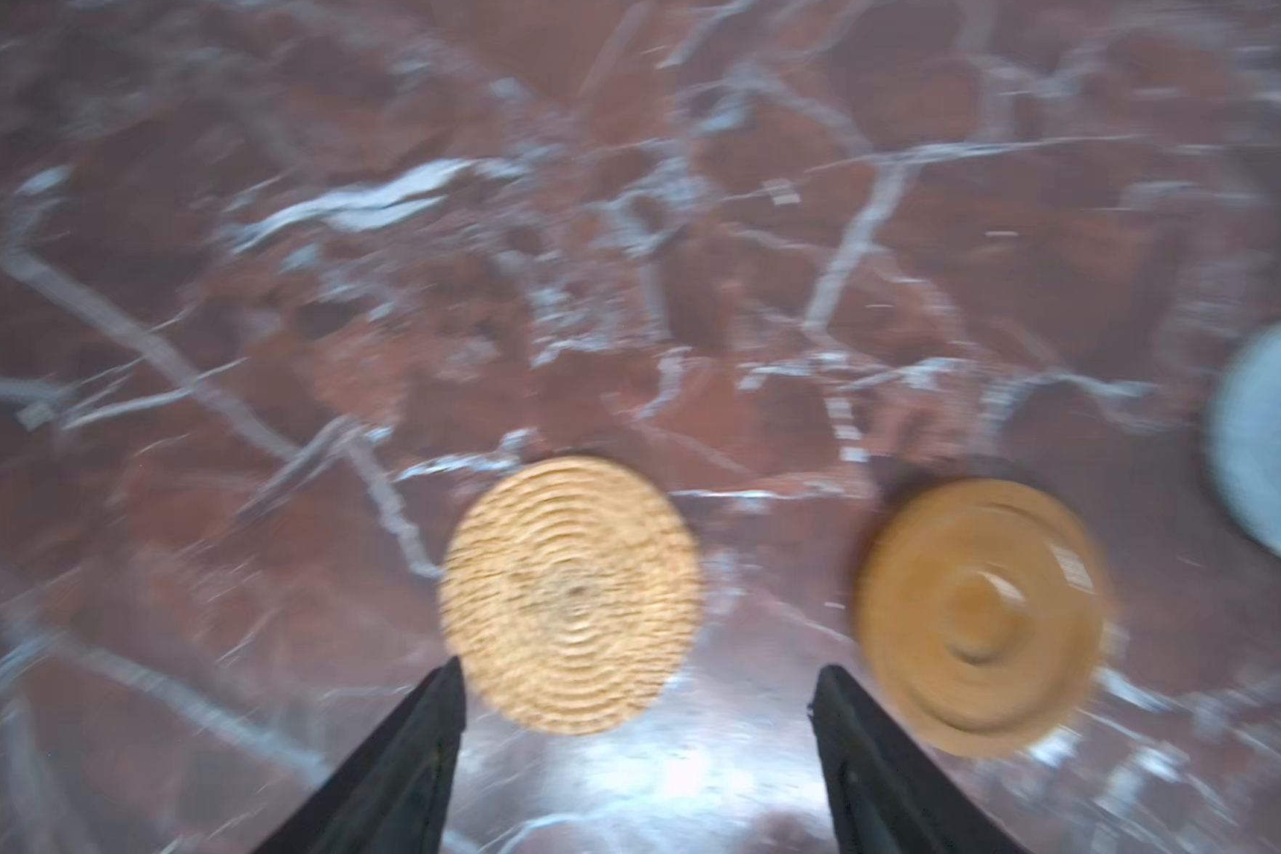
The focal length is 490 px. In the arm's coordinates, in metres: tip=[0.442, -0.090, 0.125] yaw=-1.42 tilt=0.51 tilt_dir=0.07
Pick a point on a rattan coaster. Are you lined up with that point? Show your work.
Rattan coaster: pixel (570, 585)
Going straight down, the gripper lands at: (621, 559)
Offset right in the image: about -0.021 m
Offset up in the image: about -0.010 m
Image right, in the arm's axes = (cos(yaw), sin(yaw)) = (cos(-1.42), sin(-1.42)) = (0.150, -0.989)
Image up, in the arm's axes = (-sin(yaw), cos(yaw)) = (0.989, 0.150)
Move = offset right * image right + offset up * image up = -0.021 * (0.150, -0.989) + (-0.010) * (0.989, 0.150) = (-0.013, 0.019) m
New position = tip + move = (0.442, -0.090) + (-0.013, 0.019) = (0.429, -0.071) m
Length of the move = sqrt((-0.013)^2 + 0.019^2) = 0.023 m
Lined up (within 0.02 m)? 0.023 >= 0.02, so no
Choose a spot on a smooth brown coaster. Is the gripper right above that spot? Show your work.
Smooth brown coaster: pixel (983, 582)
Going straight down, the gripper lands at: (621, 559)
Offset right in the image: about 0.155 m
Offset up in the image: about -0.010 m
Image right, in the arm's axes = (cos(yaw), sin(yaw)) = (cos(-1.42), sin(-1.42)) = (0.150, -0.989)
Image up, in the arm's axes = (-sin(yaw), cos(yaw)) = (0.989, 0.150)
Move = offset right * image right + offset up * image up = 0.155 * (0.150, -0.989) + (-0.010) * (0.989, 0.150) = (0.013, -0.155) m
New position = tip + move = (0.442, -0.090) + (0.013, -0.155) = (0.455, -0.245) m
Length of the move = sqrt(0.013^2 + (-0.155)^2) = 0.156 m
Lined up (within 0.02 m)? 0.156 >= 0.02, so no
